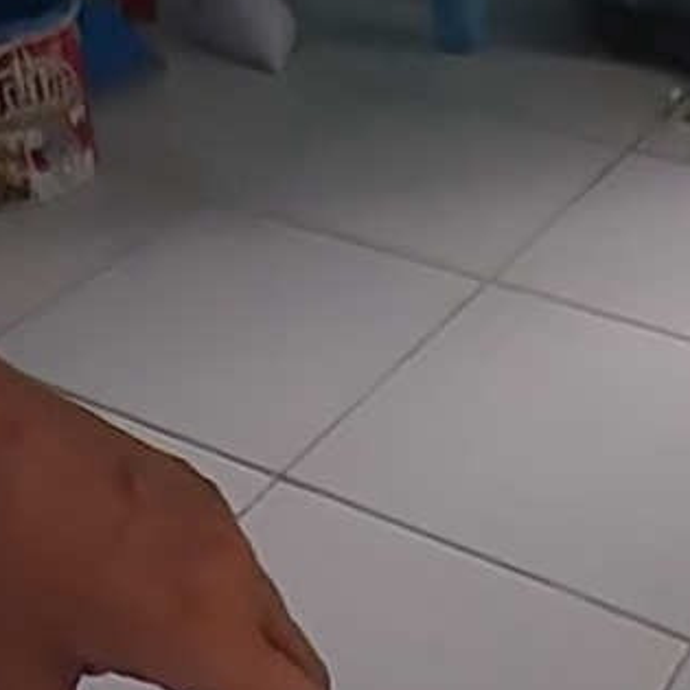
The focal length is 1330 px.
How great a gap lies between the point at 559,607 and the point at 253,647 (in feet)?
1.84

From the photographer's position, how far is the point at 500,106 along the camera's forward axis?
4.967 feet

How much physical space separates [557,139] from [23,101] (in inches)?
21.65

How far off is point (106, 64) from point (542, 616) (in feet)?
3.58

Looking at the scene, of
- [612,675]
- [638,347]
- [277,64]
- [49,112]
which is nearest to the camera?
[612,675]

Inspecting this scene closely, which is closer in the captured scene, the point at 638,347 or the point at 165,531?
the point at 165,531

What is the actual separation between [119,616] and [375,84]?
1.42m

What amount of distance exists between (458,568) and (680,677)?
0.16m

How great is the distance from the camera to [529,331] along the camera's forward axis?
1.18 metres

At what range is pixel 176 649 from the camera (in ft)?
1.01

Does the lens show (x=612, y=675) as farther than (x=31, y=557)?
Yes

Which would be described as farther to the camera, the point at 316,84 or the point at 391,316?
the point at 316,84

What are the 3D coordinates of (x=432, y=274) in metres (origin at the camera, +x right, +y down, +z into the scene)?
(0.081, -0.065, 1.211)

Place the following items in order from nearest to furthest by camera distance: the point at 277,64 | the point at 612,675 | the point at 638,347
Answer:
the point at 612,675, the point at 638,347, the point at 277,64

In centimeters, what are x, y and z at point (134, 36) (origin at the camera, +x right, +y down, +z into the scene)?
(-26.9, -39.8, 171.1)

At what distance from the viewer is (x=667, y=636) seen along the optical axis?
824 millimetres

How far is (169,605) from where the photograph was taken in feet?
1.01

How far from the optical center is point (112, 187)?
1.43 meters

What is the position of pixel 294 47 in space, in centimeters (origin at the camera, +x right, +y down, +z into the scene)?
(-6.4, -38.1, 168.9)

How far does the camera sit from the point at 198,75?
1744 mm

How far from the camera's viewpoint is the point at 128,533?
31.1 cm

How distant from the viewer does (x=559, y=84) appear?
56.05 inches

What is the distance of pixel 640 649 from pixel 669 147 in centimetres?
82.0
